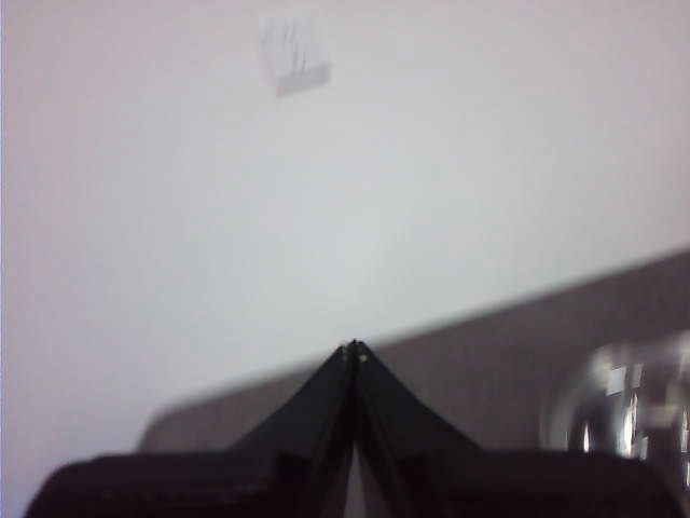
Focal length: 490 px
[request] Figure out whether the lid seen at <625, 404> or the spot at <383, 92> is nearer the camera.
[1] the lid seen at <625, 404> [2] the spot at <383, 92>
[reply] 1
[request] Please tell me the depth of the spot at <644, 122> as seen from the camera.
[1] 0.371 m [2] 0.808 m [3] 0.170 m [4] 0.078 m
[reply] 2
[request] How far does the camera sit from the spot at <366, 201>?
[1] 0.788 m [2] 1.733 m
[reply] 1
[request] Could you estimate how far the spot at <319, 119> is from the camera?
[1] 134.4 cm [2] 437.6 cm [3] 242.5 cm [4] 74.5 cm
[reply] 4
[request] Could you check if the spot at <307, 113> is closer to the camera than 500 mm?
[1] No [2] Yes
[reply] 1
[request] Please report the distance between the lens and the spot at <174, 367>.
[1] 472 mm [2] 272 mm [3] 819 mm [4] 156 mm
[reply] 3
